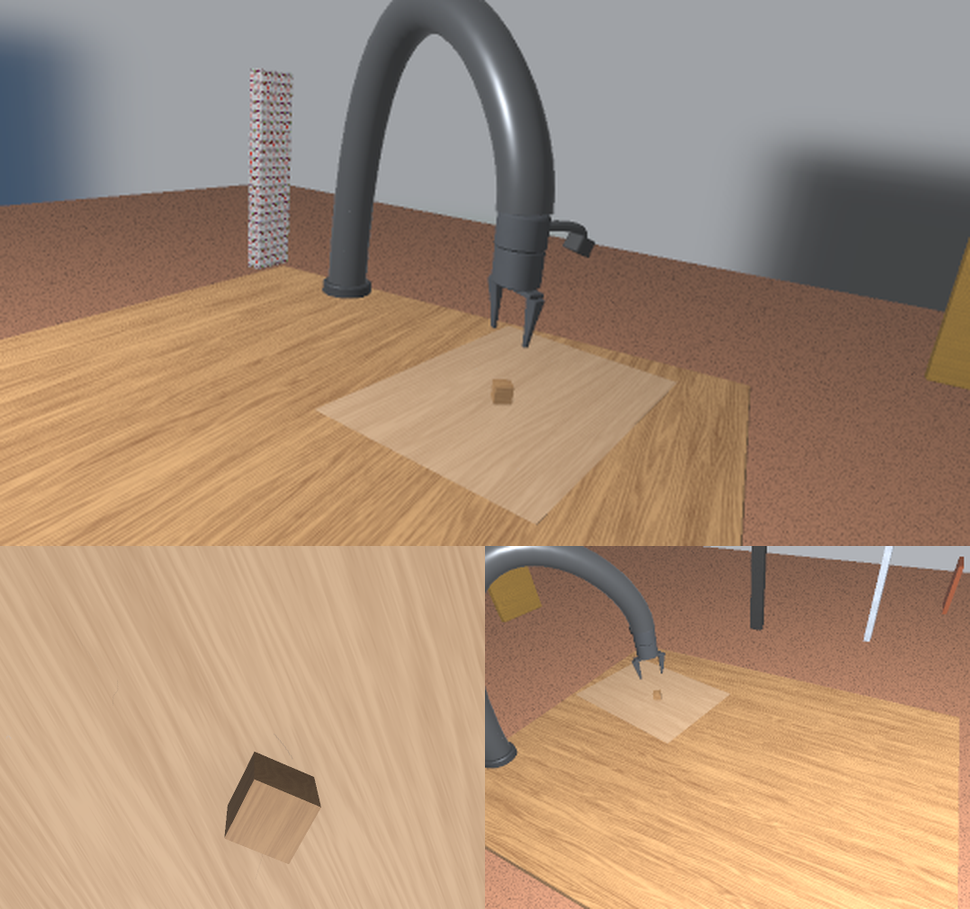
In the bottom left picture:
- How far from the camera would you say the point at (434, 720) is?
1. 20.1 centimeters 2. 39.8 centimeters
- 1
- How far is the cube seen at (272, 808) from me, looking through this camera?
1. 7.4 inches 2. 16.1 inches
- 1
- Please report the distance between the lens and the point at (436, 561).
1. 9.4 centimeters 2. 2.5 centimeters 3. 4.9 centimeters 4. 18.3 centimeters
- 4
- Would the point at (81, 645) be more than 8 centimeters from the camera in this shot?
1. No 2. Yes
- 2
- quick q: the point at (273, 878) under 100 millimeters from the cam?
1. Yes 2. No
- 2
